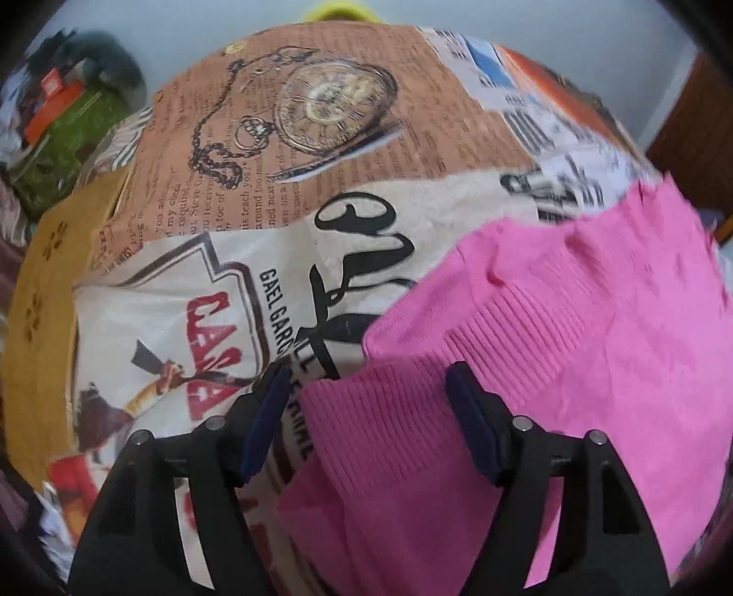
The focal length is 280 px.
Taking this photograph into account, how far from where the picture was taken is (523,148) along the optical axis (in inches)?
7.31

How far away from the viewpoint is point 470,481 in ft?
0.277

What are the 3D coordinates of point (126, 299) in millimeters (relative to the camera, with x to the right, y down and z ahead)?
(-188, 2, 160)

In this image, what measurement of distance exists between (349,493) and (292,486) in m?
0.025

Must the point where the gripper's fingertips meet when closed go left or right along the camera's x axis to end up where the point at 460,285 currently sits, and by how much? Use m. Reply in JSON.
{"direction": "right", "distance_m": 0.041}

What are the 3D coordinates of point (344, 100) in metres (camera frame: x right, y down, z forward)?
(-0.022, -0.188, 0.222)

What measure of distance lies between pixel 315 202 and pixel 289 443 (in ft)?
0.563

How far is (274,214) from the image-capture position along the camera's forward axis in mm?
216

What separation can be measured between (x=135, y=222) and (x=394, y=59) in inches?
12.94

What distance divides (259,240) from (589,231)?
229mm

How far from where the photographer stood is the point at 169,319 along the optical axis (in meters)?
0.171

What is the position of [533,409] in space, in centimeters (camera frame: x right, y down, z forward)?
(6.9, 4.7, 9.7)

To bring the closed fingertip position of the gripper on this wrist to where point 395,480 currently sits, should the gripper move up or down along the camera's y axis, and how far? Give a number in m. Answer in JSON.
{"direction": "down", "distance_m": 0.034}

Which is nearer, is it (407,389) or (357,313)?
(407,389)

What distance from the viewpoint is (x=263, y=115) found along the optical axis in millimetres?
233

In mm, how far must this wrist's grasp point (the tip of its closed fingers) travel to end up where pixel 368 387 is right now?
24

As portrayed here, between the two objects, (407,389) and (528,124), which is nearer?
(407,389)

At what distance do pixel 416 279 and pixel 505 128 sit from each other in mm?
183

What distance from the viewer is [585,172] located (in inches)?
6.17

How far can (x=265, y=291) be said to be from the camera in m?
0.189

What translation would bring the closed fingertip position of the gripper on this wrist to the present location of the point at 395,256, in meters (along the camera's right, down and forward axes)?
(0.015, -0.056, 0.017)

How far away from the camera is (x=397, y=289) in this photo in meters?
0.131

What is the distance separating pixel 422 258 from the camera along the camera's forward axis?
138mm

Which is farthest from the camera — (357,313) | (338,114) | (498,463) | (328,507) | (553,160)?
(338,114)

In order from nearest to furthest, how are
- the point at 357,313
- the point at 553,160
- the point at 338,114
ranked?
the point at 357,313
the point at 553,160
the point at 338,114

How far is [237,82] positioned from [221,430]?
0.342 m

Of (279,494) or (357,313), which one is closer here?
(279,494)
